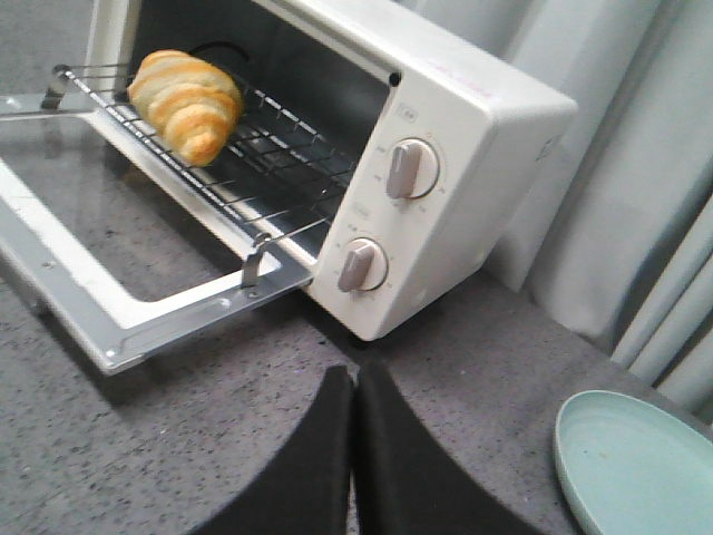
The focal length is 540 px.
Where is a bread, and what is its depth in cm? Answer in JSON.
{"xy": [182, 95], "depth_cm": 40.0}
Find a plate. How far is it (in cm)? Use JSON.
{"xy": [635, 468], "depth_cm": 42.6}
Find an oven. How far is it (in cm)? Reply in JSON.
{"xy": [370, 177], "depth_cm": 35.8}
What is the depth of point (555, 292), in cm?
62.1
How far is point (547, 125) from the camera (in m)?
0.406
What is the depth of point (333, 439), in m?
0.082
